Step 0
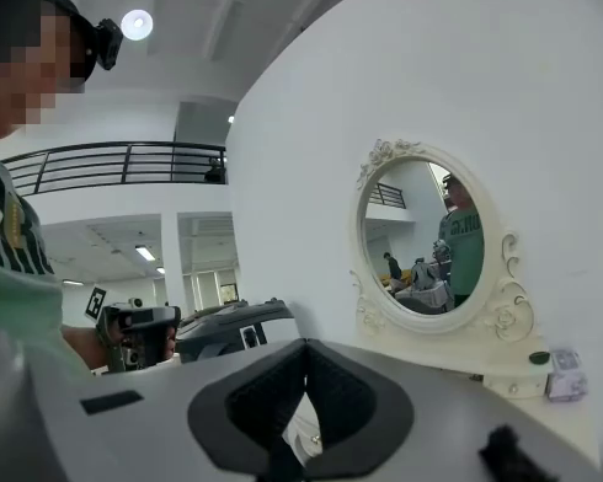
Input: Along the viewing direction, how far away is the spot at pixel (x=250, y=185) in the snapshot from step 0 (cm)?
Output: 195.1 centimeters
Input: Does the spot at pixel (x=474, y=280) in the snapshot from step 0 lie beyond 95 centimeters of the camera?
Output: no
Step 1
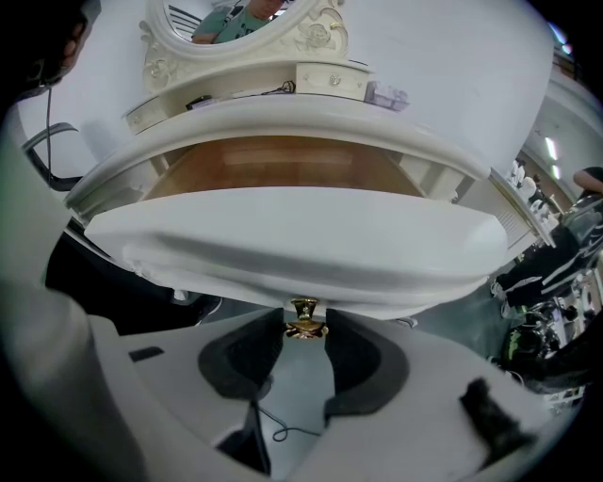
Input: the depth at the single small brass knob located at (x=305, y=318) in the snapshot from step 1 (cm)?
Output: 9.9 centimeters
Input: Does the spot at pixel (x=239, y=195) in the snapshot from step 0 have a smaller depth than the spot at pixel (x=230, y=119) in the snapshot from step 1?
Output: no
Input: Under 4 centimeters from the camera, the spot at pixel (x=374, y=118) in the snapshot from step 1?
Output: no
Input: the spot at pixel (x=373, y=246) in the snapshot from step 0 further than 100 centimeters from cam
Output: no
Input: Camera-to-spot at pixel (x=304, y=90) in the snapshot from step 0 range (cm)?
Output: 105.1 centimeters
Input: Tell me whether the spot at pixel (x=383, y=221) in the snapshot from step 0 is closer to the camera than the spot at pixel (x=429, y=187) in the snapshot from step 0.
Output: no
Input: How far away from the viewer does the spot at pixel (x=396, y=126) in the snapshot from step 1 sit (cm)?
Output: 8.5 centimeters
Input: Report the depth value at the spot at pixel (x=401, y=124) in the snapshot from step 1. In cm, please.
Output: 8.3 centimeters
